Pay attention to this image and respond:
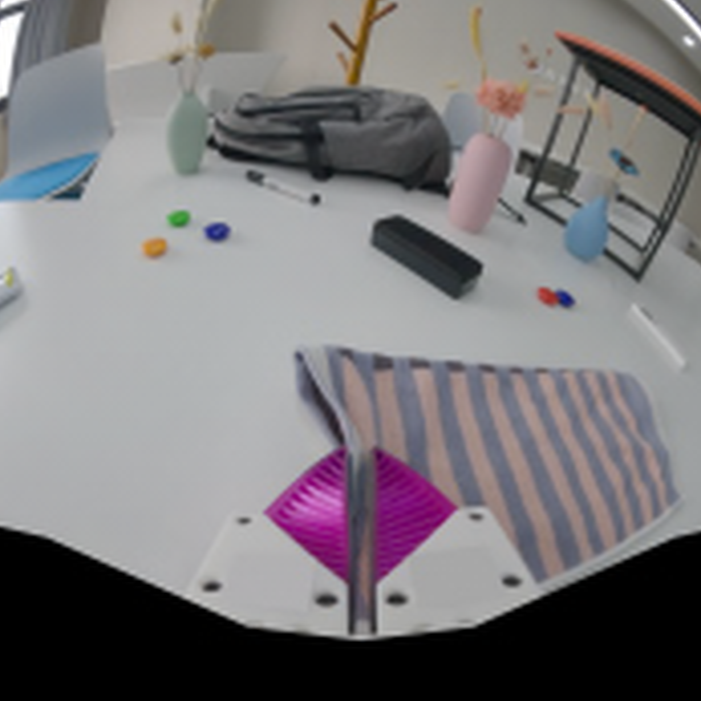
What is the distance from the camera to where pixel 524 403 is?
0.845 ft

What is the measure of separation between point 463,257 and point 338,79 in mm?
2465

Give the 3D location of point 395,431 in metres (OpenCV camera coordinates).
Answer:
(0.028, 0.052, 0.223)

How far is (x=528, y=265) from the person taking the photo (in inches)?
18.50

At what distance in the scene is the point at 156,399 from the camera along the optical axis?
0.215 metres

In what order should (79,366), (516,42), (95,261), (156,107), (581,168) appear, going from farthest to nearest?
(581,168), (516,42), (156,107), (95,261), (79,366)

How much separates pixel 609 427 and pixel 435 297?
22.0cm

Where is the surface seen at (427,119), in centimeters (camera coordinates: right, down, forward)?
(13.7, -41.2, 52.9)

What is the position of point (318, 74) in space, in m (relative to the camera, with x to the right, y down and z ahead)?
(-0.254, -1.964, 1.975)

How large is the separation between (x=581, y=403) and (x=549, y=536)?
5.63 inches

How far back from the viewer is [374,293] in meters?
0.344

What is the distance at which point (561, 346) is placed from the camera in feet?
1.116

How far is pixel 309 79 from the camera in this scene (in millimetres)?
2000

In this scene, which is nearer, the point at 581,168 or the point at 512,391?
the point at 512,391

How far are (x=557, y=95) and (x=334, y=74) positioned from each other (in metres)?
1.713

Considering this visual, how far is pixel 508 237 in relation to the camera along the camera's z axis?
0.534 m

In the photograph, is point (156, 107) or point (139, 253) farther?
point (156, 107)

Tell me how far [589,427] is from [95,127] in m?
1.296

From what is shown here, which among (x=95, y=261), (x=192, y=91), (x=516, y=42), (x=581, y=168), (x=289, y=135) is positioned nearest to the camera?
(x=95, y=261)

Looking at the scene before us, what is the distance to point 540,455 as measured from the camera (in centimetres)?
21.9

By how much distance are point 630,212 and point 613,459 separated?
1.394m

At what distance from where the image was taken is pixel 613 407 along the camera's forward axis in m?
0.265
